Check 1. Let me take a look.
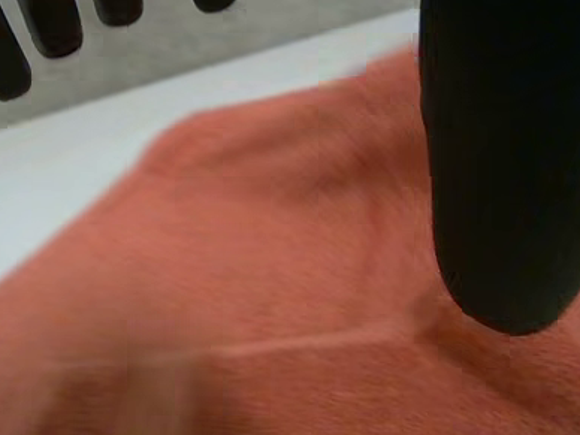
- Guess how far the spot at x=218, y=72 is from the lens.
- 71.0 cm
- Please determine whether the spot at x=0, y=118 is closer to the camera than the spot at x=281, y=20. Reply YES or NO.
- YES
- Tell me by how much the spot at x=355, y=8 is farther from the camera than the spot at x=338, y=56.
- 12.3 cm
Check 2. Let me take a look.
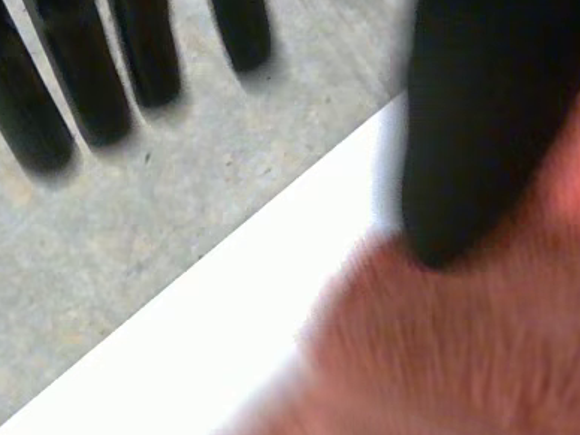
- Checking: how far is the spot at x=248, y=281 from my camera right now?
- 37.2 cm
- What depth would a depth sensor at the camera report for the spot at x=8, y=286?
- 47.7 cm
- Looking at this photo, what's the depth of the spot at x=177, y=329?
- 38.5 cm
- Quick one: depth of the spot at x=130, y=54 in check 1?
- 68.3 cm
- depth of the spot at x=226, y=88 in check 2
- 51.6 cm
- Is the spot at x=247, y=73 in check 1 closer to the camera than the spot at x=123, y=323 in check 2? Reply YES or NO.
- NO
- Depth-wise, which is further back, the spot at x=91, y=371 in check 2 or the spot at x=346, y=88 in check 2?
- the spot at x=346, y=88 in check 2
